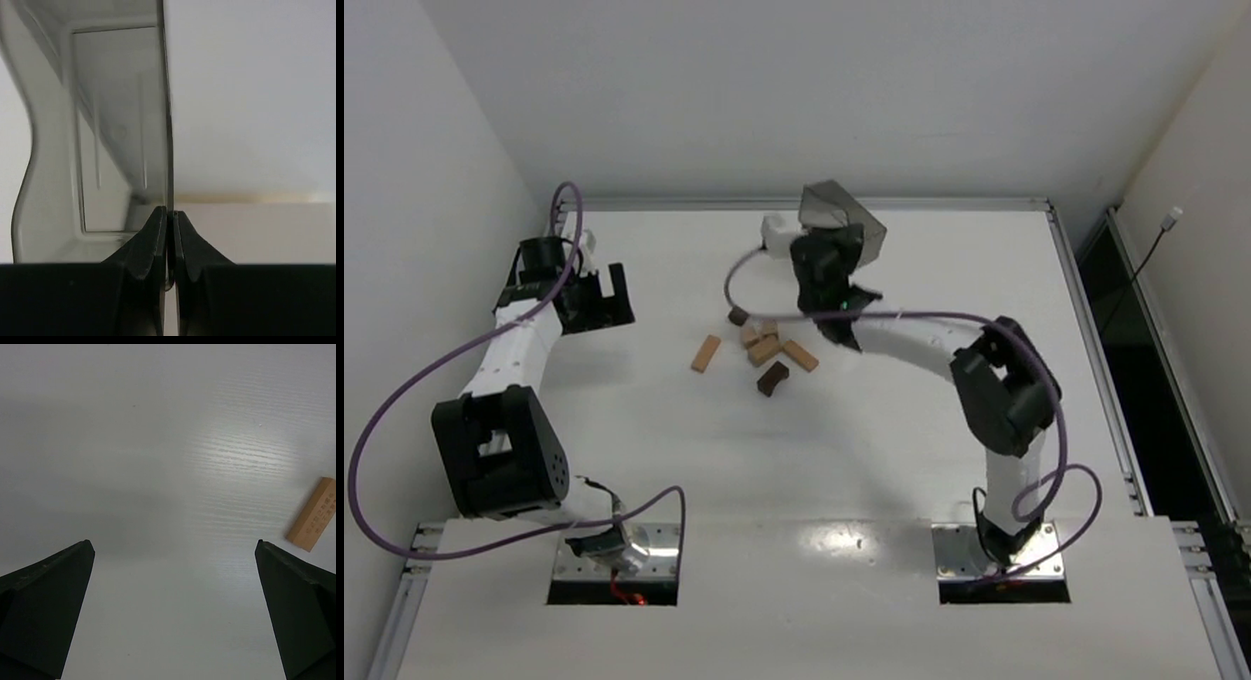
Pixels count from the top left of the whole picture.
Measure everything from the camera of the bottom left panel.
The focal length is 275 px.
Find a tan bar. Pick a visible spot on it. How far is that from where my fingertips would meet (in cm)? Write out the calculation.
Where the fingertips would meet: at (173, 546), depth ~ 14.9 cm
Tan bar: at (317, 514), depth ~ 27.3 cm
Forward = object depth - fingertip depth = 27.3 - 14.9 = 12.4 cm
Right of the fingertips ~ 13.9 cm
Down from the fingertips ~ -1.6 cm
Distance = sqrt(forward**2 + right**2 + down**2) = sqrt(12.4**2 + 13.9**2 + (-1.6)**2) = 18.7 cm
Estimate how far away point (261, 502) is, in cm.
27.5
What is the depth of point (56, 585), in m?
0.107
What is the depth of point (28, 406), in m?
0.230
